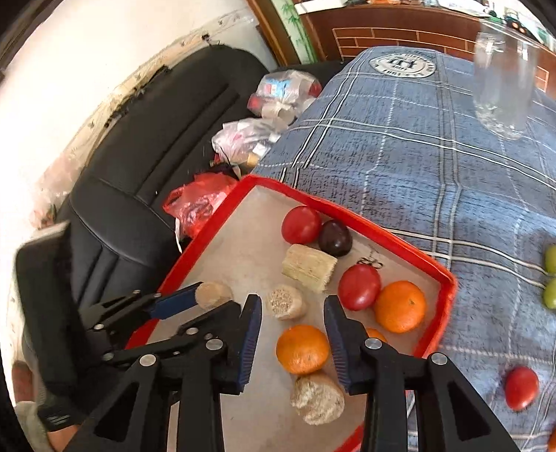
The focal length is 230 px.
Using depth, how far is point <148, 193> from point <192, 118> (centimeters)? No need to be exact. 34 cm
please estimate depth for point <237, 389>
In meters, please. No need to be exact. 0.06 m
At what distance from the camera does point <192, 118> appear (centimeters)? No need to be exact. 78 cm
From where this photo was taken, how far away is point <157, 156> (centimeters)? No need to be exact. 73 cm
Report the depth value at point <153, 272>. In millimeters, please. 727 mm
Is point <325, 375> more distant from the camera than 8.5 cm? yes
